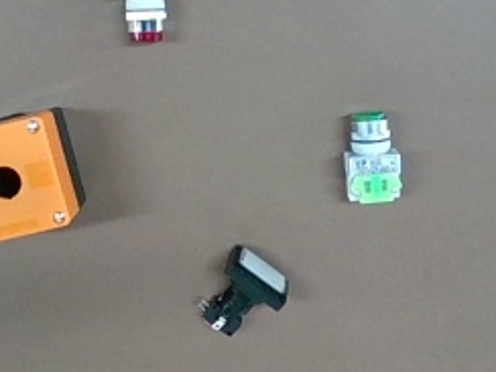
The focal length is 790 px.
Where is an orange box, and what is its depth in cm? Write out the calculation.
Location: (13, 169)
Opposite edges: (0, 121), (29, 233)
Size in pixels = sqrt((29 - 0)^2 + (233 - 121)^2) = 116 px
Real size ≈ 7.8 cm
Depth = focal length * real size / size in pixels = 790 * 7.8 / 116 = 53.1 cm
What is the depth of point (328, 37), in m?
0.57
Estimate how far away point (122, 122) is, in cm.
58.3
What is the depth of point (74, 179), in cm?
56.9
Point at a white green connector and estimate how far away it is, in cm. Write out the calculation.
Location: (370, 159)
Opposite edges: (373, 112), (373, 202)
Size in pixels = 202 - 112 = 90 px
Real size ≈ 6.4 cm
Depth = focal length * real size / size in pixels = 790 * 6.4 / 90 = 56.2 cm
